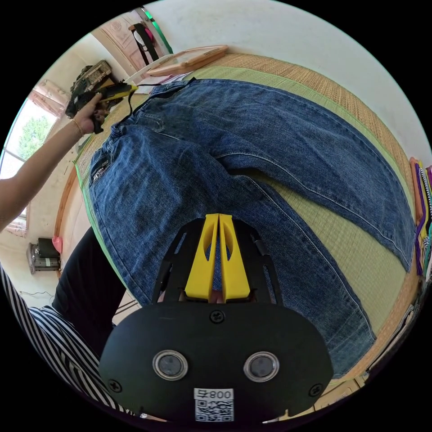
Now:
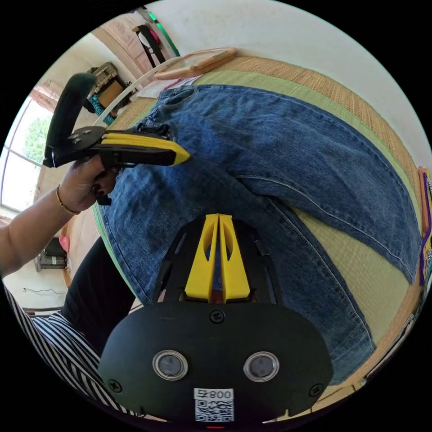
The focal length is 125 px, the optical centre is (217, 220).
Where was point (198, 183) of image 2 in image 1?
[182, 163]
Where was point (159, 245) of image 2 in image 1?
[145, 225]
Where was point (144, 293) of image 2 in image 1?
[130, 276]
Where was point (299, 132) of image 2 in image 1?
[280, 117]
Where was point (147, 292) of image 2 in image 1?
[133, 274]
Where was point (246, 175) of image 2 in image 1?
[227, 153]
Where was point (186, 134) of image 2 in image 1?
[176, 123]
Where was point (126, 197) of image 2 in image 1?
[116, 182]
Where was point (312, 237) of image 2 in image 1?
[294, 212]
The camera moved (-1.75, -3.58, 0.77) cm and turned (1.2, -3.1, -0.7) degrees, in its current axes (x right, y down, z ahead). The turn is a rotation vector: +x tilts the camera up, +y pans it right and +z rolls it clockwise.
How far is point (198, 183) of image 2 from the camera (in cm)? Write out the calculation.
In image 1: (182, 163)
Lens distortion: too large to triangulate
Depth by eye ≈ 19.9 cm
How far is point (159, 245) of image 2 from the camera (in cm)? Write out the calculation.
In image 1: (145, 225)
Lens distortion: too large to triangulate
Depth by eye ≈ 21.8 cm
